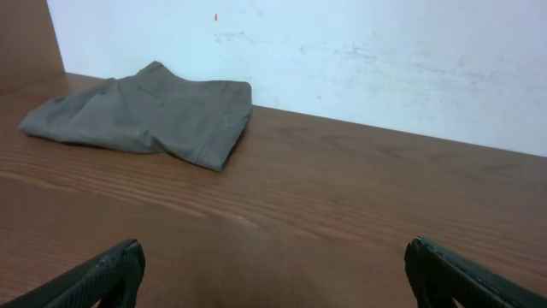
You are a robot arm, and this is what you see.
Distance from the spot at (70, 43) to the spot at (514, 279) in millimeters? ~826 mm
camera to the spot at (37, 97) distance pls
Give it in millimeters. ~510 mm
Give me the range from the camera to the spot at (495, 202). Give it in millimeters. ~425 mm
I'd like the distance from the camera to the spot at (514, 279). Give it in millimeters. ~306 mm
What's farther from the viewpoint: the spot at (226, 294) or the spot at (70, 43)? the spot at (70, 43)
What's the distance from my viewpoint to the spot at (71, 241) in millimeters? ~271 mm
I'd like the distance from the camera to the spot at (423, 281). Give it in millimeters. ~85 mm
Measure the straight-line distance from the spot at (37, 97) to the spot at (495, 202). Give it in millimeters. ~808 mm
